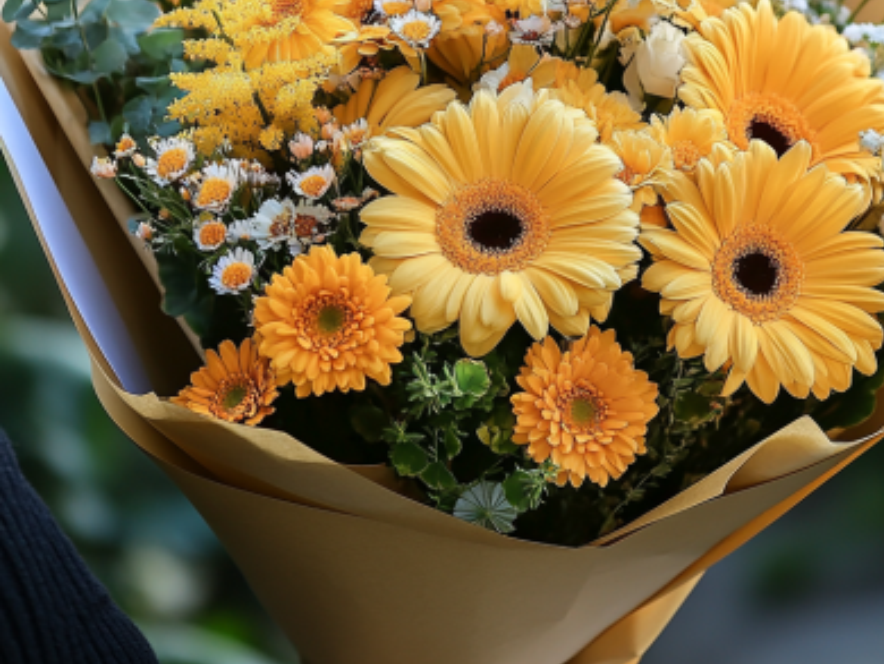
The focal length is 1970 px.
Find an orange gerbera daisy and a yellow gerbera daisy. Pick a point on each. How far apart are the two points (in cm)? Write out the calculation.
Orange gerbera daisy: at (769, 273), depth ≈ 71.7 cm
Yellow gerbera daisy: at (502, 218), depth ≈ 70.3 cm
Difference in the image plane ≈ 10.0 cm
Depth difference = 71.7 - 70.3 = 1.4 cm
Straight-line distance = √(difference in the image plane² + depth difference²) = √(10.0² + 1.4²) = 10.1 cm
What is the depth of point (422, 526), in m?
0.712
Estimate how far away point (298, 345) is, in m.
0.682
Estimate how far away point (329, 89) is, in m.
0.742
